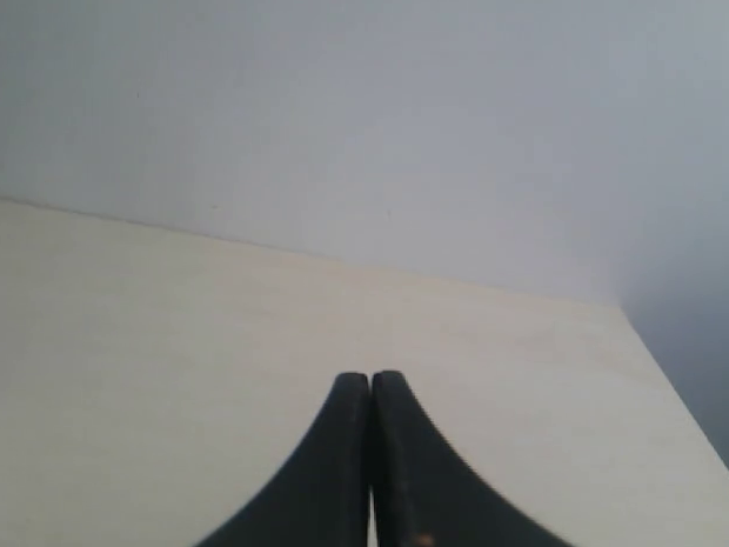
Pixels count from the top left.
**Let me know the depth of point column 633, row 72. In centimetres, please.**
62.6

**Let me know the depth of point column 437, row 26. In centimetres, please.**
60.4

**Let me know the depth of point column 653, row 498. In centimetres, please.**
51.9

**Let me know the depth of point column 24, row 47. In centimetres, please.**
62.2

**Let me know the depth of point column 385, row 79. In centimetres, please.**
63.3

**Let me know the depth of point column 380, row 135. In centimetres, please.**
66.7

